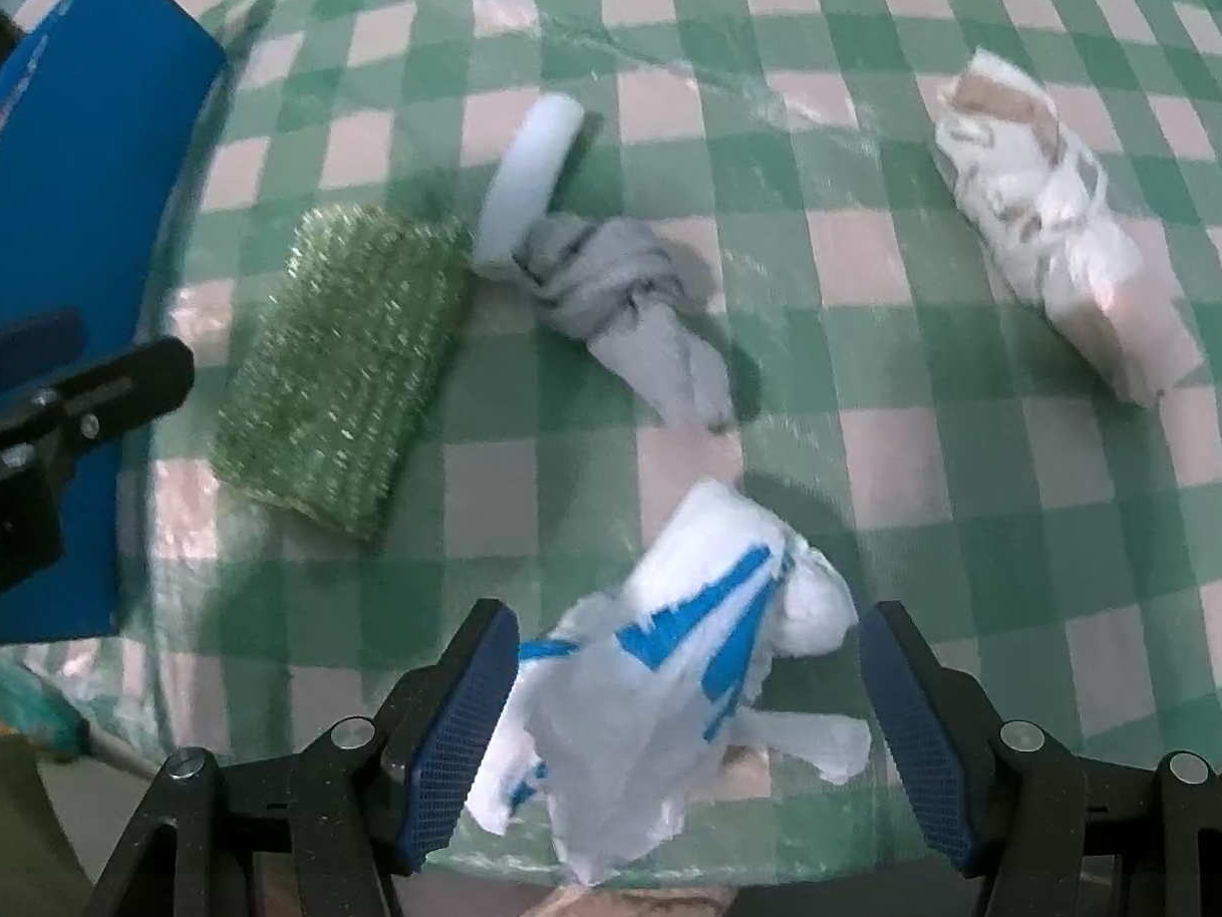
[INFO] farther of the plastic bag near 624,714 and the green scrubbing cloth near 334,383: the green scrubbing cloth
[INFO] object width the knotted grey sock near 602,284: 3 cm
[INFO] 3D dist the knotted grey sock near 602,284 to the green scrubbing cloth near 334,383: 9 cm
